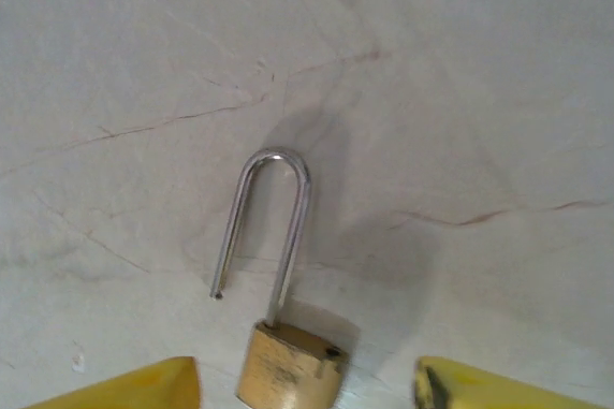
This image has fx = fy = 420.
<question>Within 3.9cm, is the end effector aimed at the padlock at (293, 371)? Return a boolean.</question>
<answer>True</answer>
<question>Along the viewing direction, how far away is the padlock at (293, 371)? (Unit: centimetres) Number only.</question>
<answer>12.0</answer>
